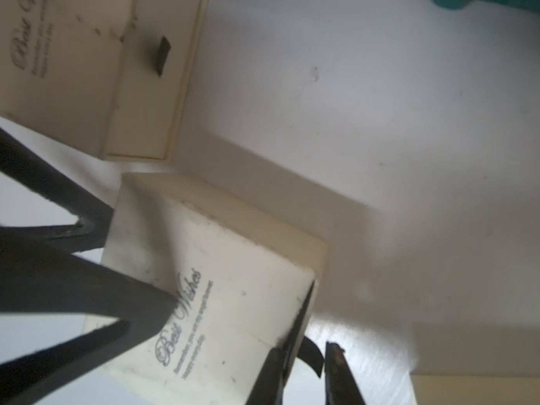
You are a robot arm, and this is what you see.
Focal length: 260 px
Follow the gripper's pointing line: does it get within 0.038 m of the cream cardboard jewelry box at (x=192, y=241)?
no
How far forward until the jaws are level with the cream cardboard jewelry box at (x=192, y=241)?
0.014 m
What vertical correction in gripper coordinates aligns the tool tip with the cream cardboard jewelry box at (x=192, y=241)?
up 0.040 m
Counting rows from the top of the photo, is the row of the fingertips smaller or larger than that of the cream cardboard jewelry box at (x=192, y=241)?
larger
